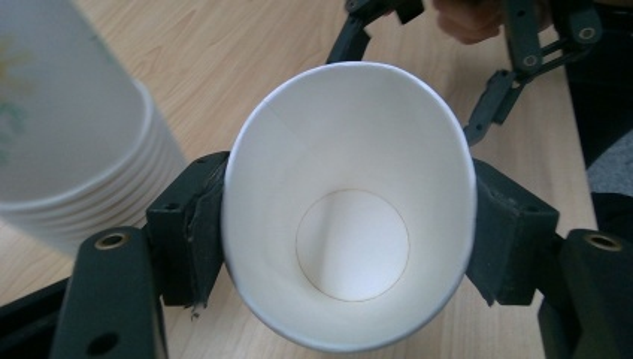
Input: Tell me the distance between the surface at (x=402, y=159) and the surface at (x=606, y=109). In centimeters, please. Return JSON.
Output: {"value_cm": 36.0}
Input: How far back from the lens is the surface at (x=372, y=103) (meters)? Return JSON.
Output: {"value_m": 0.097}
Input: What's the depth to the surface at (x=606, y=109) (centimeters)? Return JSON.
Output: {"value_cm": 33.1}
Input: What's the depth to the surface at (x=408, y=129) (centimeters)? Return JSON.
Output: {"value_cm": 9.6}
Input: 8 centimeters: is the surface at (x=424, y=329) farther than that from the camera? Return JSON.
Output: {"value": true}
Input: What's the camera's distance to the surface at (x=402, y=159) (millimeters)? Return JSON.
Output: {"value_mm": 103}
